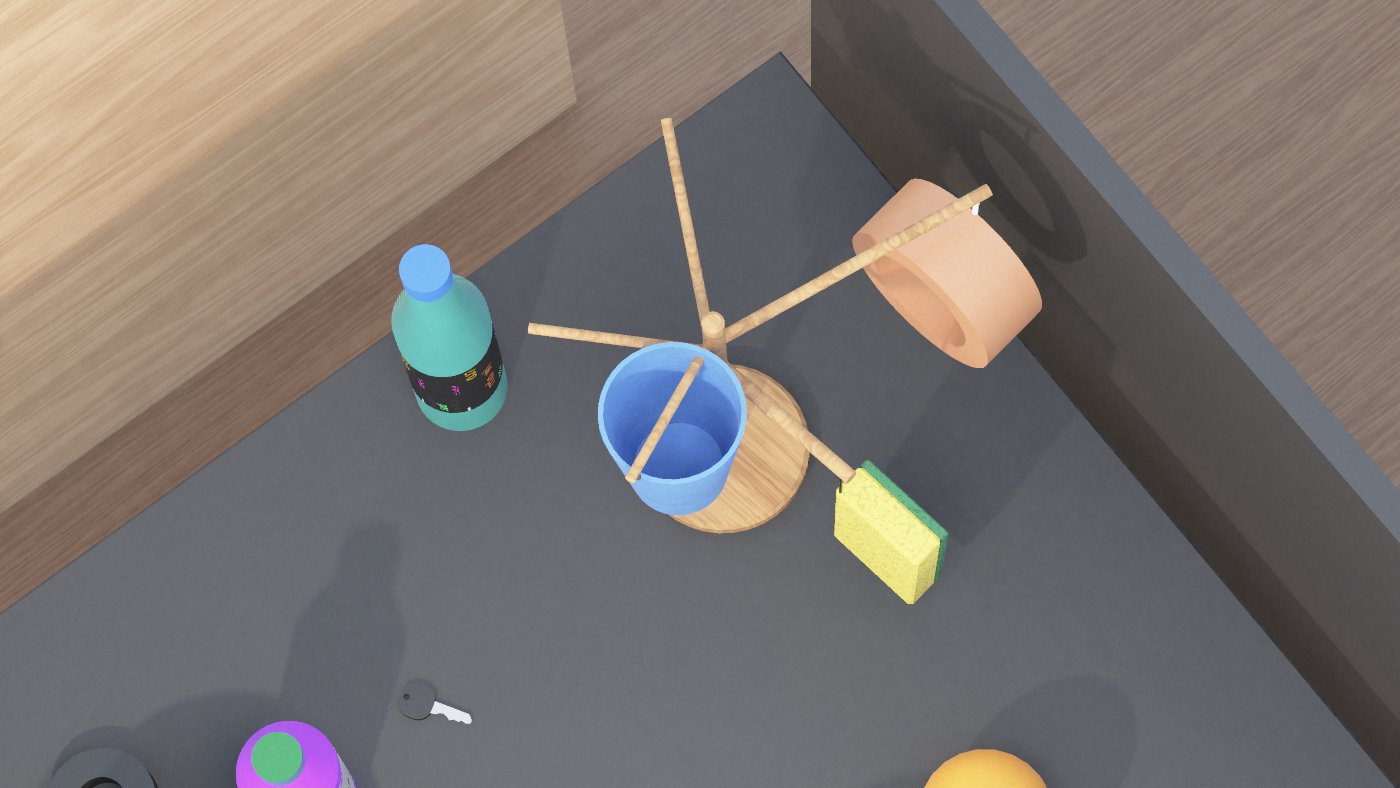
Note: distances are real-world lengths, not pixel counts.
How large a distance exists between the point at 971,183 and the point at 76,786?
68.7cm

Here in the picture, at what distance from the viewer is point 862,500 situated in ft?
6.947

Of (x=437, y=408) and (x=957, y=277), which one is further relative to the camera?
(x=437, y=408)

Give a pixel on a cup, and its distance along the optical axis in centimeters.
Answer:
(688,433), 212.8 centimeters

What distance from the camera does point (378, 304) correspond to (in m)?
3.083

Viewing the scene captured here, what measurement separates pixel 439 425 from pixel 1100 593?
0.437m

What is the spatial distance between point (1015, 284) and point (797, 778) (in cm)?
34.8

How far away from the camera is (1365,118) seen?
3.108m

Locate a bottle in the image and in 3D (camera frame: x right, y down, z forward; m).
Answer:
(291, 759), at (-0.240, 0.215, 2.083)

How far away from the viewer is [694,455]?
2.124 metres

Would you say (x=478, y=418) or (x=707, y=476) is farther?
(x=478, y=418)

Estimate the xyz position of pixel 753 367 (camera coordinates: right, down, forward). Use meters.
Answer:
(0.035, -0.017, 2.297)

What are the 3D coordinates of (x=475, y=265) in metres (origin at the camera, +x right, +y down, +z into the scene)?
(-0.196, -0.112, 3.091)

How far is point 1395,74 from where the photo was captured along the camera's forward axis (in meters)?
3.119

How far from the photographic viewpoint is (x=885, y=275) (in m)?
2.174

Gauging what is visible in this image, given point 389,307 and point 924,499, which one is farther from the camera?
point 389,307

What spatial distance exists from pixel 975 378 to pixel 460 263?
896 mm

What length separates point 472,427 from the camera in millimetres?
2286

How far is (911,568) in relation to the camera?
2.119 meters
